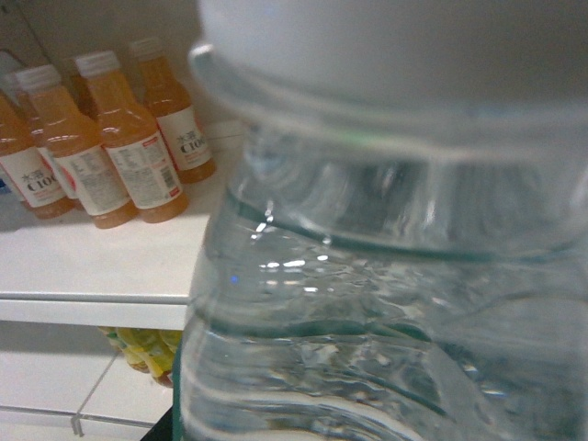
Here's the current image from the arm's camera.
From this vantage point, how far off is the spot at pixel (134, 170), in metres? approx. 0.422 m
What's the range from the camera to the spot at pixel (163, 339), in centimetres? approx. 53.8 cm
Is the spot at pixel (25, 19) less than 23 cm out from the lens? no
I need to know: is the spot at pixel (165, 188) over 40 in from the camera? no
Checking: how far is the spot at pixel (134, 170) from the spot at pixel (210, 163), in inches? approx. 5.2 in
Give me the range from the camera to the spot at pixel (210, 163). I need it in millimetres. approx. 537 mm
